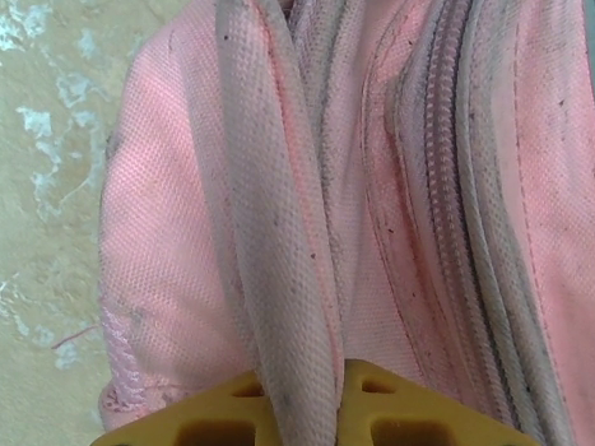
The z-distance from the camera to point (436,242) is 11.2 cm.
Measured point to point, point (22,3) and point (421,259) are 16.2 cm apart.
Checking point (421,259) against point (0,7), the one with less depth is point (421,259).
